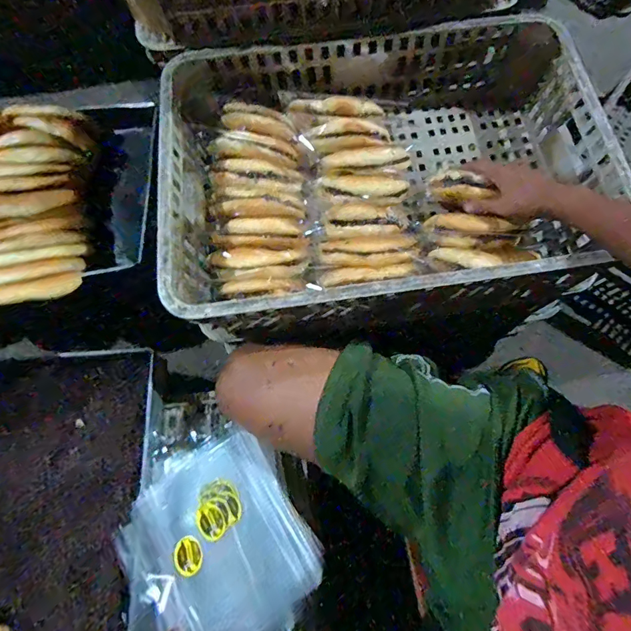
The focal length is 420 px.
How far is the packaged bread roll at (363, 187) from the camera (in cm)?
64.9
